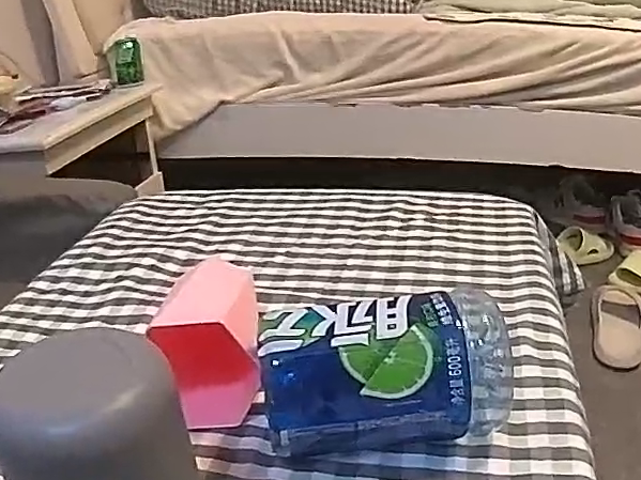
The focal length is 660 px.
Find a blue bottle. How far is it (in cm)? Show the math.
Pixel: (406, 368)
Edges: (264, 384), (511, 358)
Size in the image = sqrt((511 - 264)^2 + (384 - 358)^2) = 248 px
True size: about 10.7 cm
Depth = focal length * true size / size in the image = 660 * 10.7 / 248 = 28.5 cm
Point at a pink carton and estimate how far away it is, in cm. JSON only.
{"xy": [204, 324], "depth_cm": 31.0}
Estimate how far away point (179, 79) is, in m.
1.569
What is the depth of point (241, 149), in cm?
160.5
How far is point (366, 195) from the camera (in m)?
0.614
